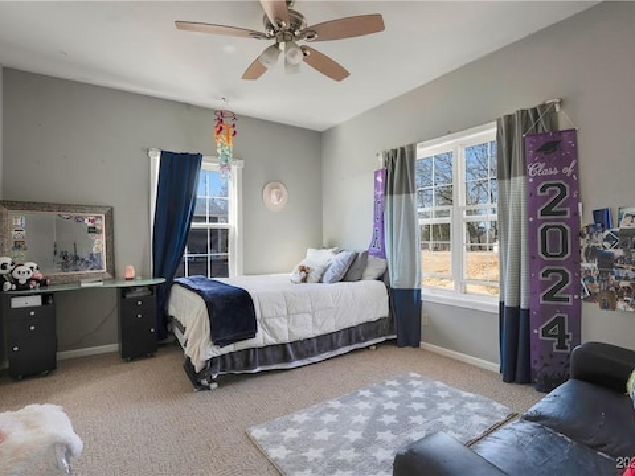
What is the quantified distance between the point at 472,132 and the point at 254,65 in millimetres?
1956

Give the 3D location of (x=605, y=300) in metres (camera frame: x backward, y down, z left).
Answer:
(-2.26, 0.43, -1.97)

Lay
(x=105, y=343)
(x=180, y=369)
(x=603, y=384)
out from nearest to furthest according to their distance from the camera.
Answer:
(x=603, y=384) → (x=180, y=369) → (x=105, y=343)

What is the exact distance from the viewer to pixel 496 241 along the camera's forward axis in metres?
3.13

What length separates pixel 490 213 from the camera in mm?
3192

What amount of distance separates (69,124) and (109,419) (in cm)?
291

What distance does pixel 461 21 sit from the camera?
8.31ft

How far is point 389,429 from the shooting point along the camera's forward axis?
2192 mm

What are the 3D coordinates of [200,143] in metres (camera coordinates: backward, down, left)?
(-4.44, -1.13, 1.37)

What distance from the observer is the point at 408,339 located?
378cm

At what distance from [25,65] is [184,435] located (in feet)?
11.8

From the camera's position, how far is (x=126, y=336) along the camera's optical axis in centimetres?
360

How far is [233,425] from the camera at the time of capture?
234 centimetres

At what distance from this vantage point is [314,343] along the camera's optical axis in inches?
134

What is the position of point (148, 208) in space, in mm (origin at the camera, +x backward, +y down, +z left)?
(-4186, -331, 1850)

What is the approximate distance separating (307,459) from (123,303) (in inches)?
98.5

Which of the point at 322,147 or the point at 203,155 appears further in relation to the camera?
the point at 322,147

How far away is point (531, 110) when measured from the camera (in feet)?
8.63

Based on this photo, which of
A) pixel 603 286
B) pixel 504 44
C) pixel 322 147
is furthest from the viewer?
pixel 322 147

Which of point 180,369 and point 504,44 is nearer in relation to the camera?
point 504,44

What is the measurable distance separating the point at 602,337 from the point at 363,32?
257 centimetres

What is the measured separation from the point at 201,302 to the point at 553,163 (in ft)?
9.62
